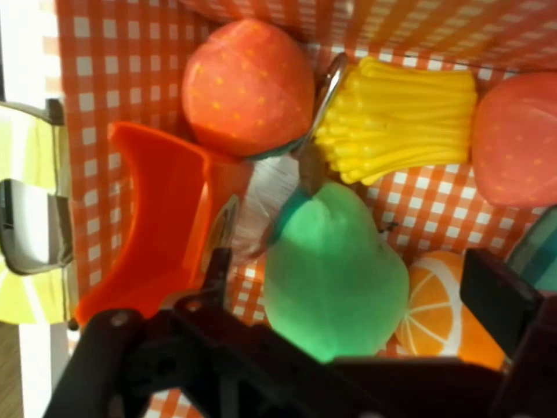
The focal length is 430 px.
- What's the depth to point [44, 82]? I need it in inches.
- approx. 5.0 inches
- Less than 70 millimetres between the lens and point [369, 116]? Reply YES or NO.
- NO
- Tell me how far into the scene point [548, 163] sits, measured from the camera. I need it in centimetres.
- approx. 15.1 centimetres
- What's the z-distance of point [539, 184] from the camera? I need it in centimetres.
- approx. 15.5 centimetres
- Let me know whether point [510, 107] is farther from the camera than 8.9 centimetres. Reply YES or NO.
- YES
